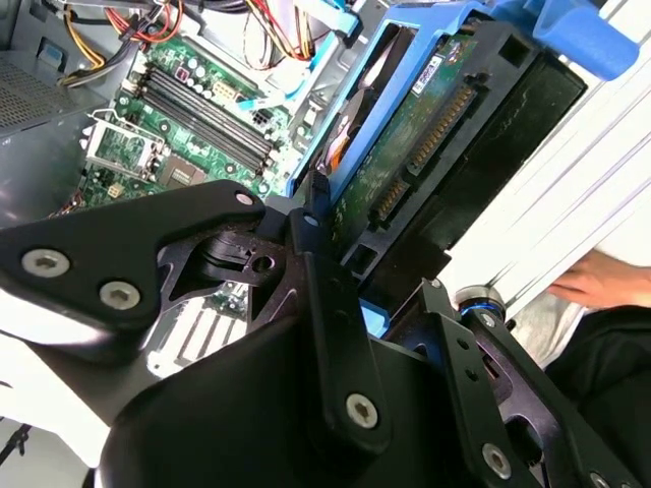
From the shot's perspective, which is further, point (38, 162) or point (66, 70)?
point (66, 70)

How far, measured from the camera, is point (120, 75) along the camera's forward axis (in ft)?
1.271

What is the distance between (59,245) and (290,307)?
1.86 inches

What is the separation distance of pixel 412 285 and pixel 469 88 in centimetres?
6.2

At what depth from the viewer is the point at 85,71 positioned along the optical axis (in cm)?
36.0

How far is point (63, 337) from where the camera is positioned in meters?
0.062

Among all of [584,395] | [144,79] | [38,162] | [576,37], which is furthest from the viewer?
[584,395]

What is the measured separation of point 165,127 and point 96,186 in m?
0.110

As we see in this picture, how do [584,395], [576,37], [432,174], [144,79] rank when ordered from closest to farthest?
[576,37] → [432,174] → [144,79] → [584,395]

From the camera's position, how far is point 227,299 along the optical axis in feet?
1.628

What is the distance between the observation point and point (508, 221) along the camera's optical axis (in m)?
0.445

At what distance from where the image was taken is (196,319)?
0.464 m

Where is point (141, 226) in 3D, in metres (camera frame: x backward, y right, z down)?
(-0.083, -0.038, -0.003)

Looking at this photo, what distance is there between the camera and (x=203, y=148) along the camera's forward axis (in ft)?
1.334

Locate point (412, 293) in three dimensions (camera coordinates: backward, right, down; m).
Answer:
(-0.133, 0.029, 0.017)

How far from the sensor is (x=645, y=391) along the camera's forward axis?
0.664 meters

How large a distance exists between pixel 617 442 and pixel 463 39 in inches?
31.94

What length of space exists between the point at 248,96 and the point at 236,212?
0.308m

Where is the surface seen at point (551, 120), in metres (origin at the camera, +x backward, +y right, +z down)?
(-0.106, 0.060, -0.032)

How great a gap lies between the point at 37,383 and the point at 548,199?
46.8cm

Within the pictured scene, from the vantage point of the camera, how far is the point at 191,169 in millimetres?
417

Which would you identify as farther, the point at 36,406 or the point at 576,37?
the point at 576,37
